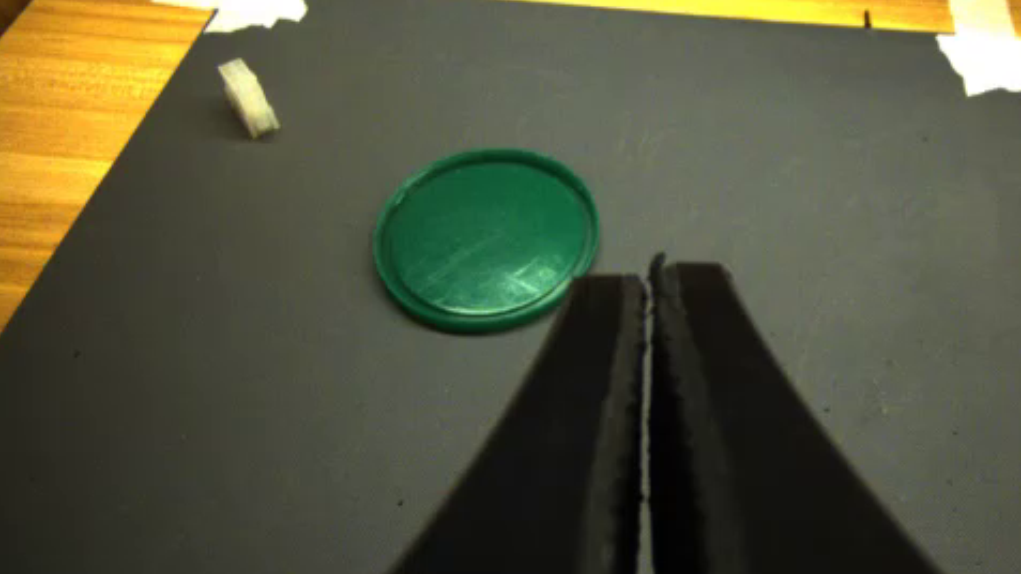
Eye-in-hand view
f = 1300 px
### In this picture, how far from the camera is the green lid (mm)?
about 428 mm

### The green lid width (mm)?
about 73 mm

